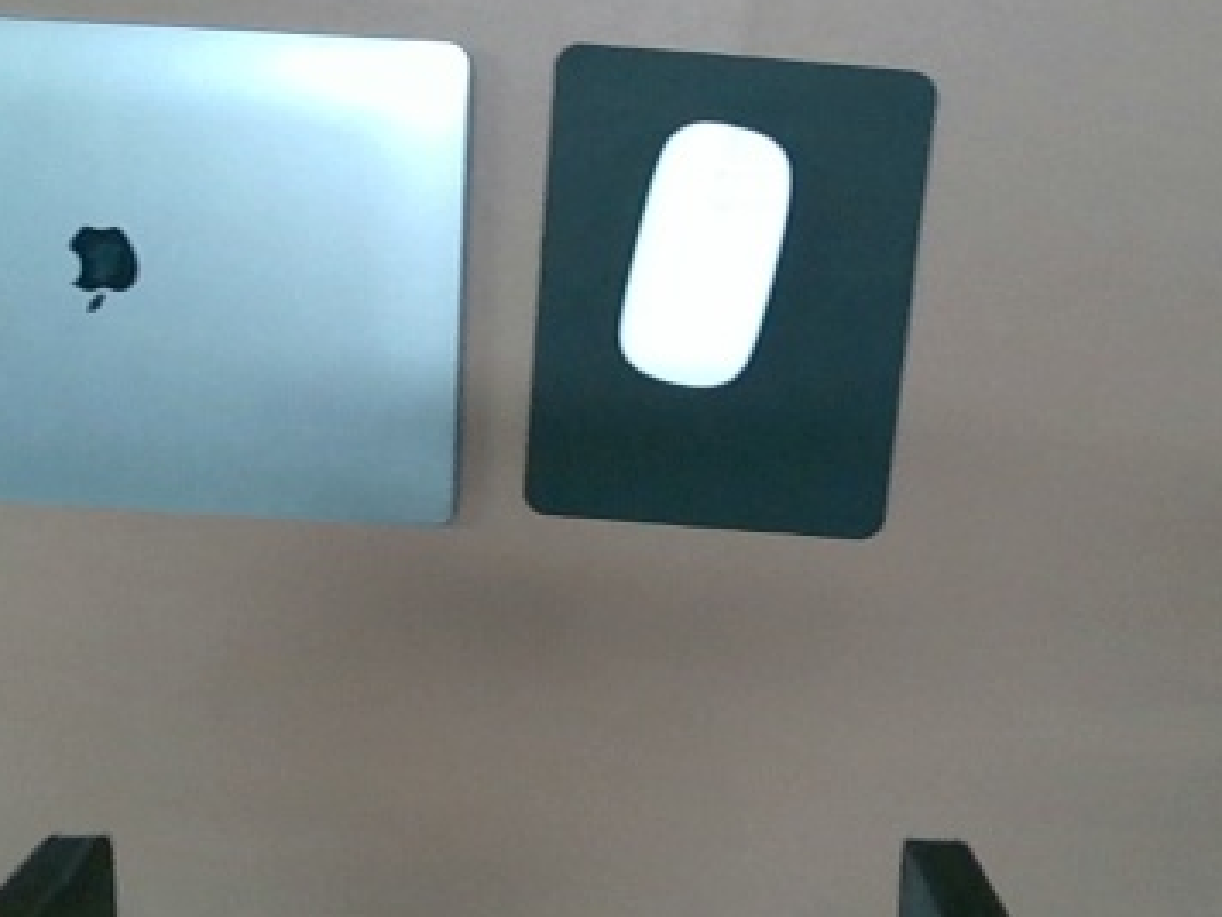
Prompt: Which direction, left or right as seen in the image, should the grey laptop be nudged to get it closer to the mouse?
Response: Right.

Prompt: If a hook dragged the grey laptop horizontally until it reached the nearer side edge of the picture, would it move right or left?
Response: Left.

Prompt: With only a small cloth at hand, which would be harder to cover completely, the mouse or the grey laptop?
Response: The grey laptop.

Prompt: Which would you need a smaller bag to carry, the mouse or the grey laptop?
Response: The mouse.

